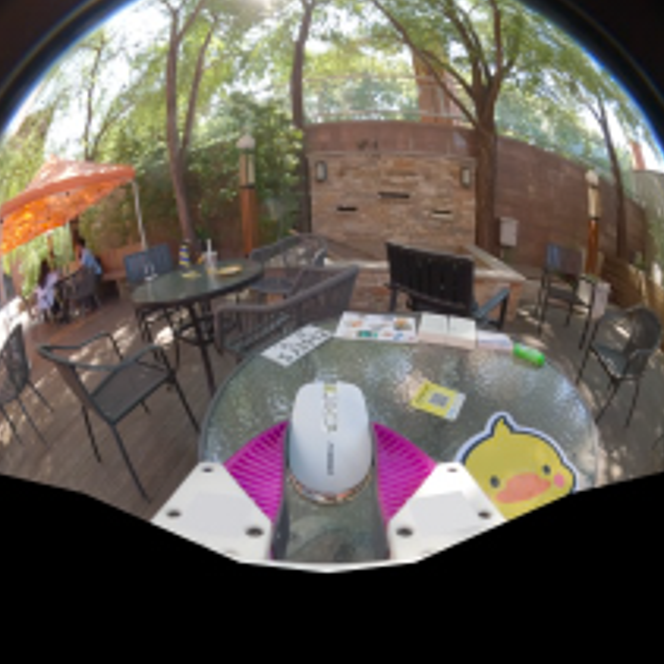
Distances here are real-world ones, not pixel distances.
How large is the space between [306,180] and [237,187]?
107.2 cm

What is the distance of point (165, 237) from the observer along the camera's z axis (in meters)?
3.873

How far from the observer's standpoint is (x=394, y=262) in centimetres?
130.7

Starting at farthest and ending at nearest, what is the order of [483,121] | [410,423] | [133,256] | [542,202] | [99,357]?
1. [542,202]
2. [483,121]
3. [99,357]
4. [133,256]
5. [410,423]

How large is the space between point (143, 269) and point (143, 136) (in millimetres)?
3448

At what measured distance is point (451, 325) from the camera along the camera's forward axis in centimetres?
68.6

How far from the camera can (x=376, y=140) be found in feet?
11.308

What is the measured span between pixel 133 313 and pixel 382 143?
4.404 meters

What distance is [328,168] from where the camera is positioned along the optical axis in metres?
3.718

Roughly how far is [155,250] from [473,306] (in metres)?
2.523

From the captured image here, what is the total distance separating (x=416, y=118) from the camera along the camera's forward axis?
3.156m

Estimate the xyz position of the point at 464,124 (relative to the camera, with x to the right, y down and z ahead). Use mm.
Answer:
(2132, -3274, 3009)

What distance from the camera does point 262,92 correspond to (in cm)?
278.8

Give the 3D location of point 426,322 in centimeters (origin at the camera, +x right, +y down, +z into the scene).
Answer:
(25.2, -2.4, 70.5)

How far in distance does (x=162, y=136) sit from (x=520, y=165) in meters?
5.989

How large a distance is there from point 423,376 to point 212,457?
427 mm

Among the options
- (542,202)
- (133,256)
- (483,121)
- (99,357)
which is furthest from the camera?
(542,202)

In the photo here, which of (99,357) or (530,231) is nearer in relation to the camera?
(99,357)

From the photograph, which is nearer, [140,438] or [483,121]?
[140,438]

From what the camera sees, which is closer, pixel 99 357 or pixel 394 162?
pixel 99 357

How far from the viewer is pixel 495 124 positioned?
110.82 inches

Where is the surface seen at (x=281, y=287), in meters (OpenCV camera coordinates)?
(-0.404, -0.353, 2.168)

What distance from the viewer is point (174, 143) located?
116.55 inches
